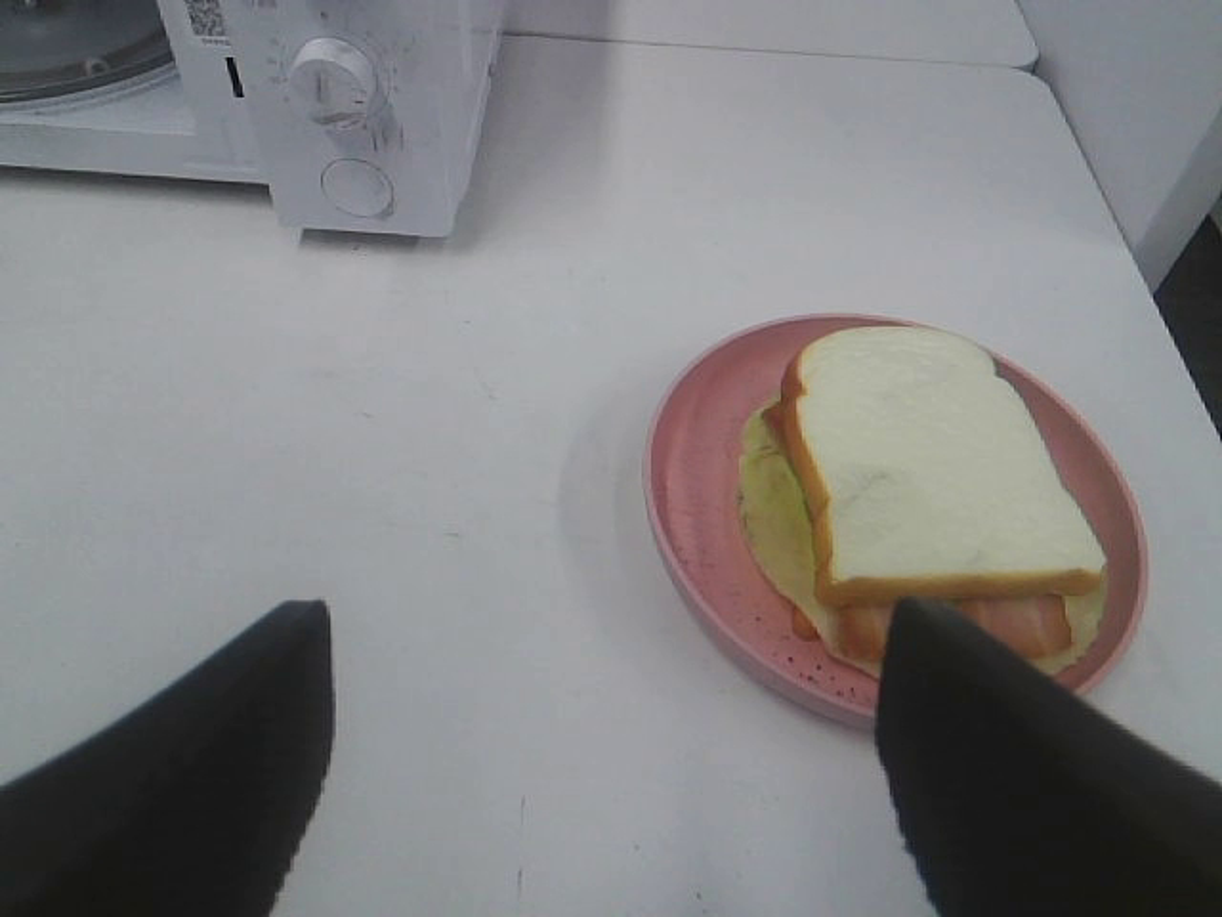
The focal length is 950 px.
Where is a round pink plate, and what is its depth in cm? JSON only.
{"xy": [707, 409], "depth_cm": 44.9}
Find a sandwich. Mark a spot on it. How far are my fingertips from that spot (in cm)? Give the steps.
Where the fingertips would meet: pixel (612, 672), depth ≈ 12.0 cm
Sandwich: pixel (898, 472), depth ≈ 38.7 cm
Forward = object depth - fingertip depth = 38.7 - 12.0 = 26.7 cm
Right of the fingertips ≈ 11.6 cm
Down from the fingertips ≈ -1.2 cm
Distance = √(forward² + right² + down²) = √(26.7² + 11.6² + (-1.2)²) = 29.1 cm
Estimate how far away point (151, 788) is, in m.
0.076
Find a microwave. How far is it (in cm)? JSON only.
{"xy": [337, 104], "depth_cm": 43.6}
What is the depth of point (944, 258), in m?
0.549
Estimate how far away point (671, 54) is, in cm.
67.3
